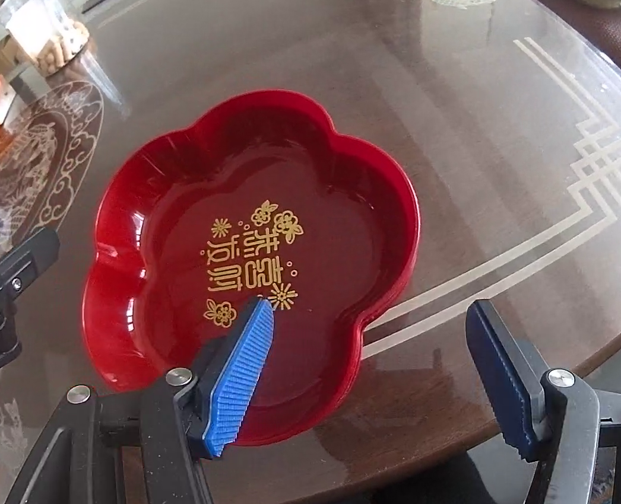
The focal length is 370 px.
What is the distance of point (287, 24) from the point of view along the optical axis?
0.31 meters

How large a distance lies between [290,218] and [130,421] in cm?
14.3

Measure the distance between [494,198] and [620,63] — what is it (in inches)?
14.05

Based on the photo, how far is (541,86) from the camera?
22.2cm

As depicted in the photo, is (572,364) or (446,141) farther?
(446,141)

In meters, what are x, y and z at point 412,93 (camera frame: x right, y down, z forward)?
(0.074, -0.116, 0.244)

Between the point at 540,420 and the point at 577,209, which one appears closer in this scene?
the point at 540,420

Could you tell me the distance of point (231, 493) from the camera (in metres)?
0.17

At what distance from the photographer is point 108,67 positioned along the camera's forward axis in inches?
14.56

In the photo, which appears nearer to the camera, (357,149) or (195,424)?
(195,424)

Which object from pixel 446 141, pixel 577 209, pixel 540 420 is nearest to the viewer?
pixel 540 420

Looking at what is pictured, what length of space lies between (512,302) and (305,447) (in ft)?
0.44

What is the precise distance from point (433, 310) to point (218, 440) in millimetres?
142

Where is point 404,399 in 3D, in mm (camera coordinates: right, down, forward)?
(45, 76, 172)

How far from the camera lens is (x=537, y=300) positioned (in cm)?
17.2

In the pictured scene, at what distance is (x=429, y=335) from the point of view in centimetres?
18.1

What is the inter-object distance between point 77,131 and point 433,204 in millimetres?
368

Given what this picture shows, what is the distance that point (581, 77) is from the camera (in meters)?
0.22

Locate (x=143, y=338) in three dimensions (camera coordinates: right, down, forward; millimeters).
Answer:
(-96, 51, 190)

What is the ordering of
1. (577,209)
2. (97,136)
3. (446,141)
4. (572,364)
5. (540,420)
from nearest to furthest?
(540,420)
(572,364)
(577,209)
(446,141)
(97,136)

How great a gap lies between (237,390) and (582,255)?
0.20 metres

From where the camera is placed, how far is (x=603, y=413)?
0.195 ft

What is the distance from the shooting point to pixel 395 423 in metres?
0.17
